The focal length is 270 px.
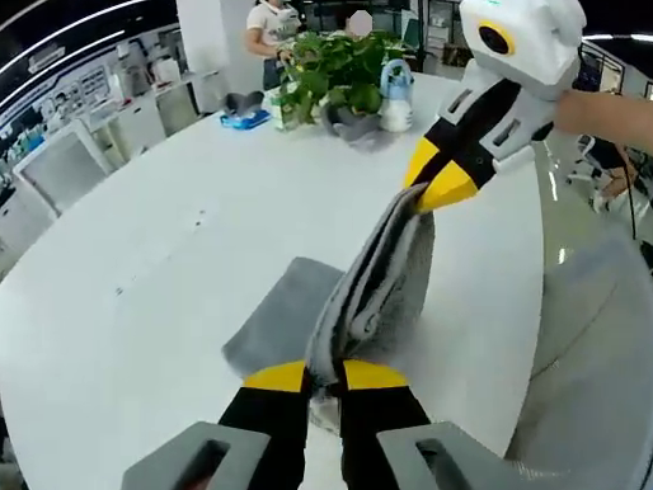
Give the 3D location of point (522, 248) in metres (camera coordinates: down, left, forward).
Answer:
(0.008, -0.339, 0.376)

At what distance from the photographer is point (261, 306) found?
0.338m

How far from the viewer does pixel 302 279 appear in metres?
0.363

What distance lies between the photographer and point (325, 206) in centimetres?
47.9

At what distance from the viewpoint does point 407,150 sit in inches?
24.30

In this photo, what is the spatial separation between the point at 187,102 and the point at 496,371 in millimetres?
4114

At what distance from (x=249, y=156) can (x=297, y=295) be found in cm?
44.2

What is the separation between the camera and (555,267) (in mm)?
325

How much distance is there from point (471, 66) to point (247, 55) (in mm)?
3330

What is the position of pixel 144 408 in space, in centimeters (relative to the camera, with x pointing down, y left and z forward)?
(20.8, 23.4, 23.6)

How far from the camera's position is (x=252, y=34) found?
1.145m

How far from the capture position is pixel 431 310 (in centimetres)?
32.0

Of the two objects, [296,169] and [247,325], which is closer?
[247,325]

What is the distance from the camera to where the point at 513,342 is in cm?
27.1

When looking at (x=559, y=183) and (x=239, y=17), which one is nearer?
(x=559, y=183)

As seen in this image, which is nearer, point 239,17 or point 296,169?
point 296,169

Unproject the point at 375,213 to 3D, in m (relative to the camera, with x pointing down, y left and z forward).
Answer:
(-0.053, -0.084, 0.457)

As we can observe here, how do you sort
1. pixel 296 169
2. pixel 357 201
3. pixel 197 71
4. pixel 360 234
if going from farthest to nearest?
1. pixel 197 71
2. pixel 296 169
3. pixel 357 201
4. pixel 360 234

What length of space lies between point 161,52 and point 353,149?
6966 millimetres

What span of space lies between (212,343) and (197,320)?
45 millimetres

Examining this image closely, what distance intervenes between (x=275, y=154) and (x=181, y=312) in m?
0.448

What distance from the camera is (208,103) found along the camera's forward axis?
9.943 ft

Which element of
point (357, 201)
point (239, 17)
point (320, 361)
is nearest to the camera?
point (320, 361)
